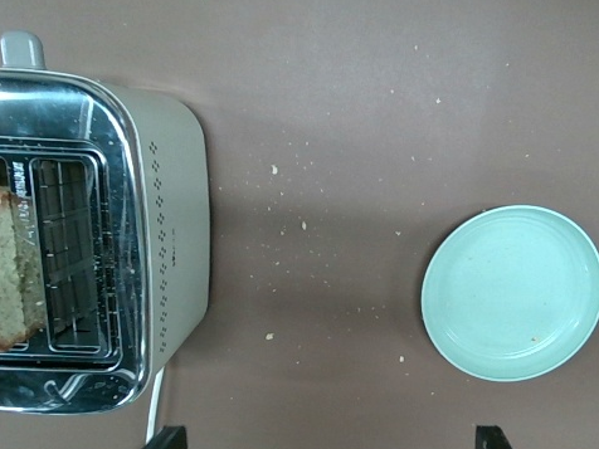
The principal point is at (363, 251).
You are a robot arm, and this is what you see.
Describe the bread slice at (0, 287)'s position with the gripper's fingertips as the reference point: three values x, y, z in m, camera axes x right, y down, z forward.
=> (-0.227, -0.039, 0.151)
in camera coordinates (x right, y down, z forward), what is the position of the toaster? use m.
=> (-0.173, -0.062, 0.322)
